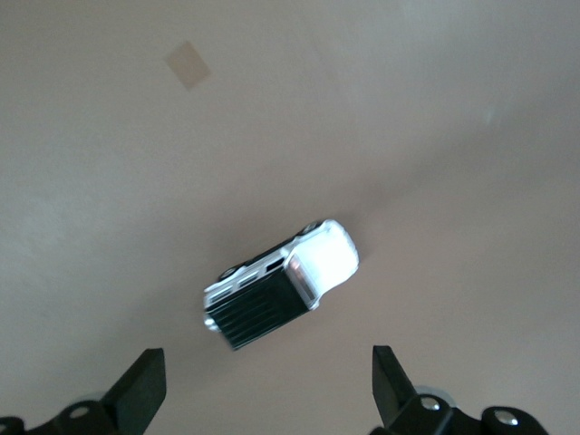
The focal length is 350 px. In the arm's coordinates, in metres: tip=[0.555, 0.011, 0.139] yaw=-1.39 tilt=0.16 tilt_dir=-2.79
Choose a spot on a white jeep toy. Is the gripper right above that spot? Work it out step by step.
White jeep toy: at (279, 283)
Going straight down, the gripper lands at: (275, 269)
Error right in the picture: about 0.002 m
Error up in the picture: about -0.010 m
Picture right, in the arm's axes = (cos(yaw), sin(yaw)) = (cos(-1.39), sin(-1.39)) = (0.180, -0.984)
Picture up, in the arm's axes = (-sin(yaw), cos(yaw)) = (0.984, 0.180)
Move = error right * picture right + error up * picture up = 0.002 * (0.180, -0.984) + (-0.010) * (0.984, 0.180) = (-0.009, -0.004) m
Goal = tip + move = (0.555, 0.011) + (-0.009, -0.004) = (0.546, 0.007) m
Distance to move = sqrt((-0.009)^2 + (-0.004)^2) = 0.010 m
Lined up (within 0.02 m)? 0.010 < 0.02, so yes
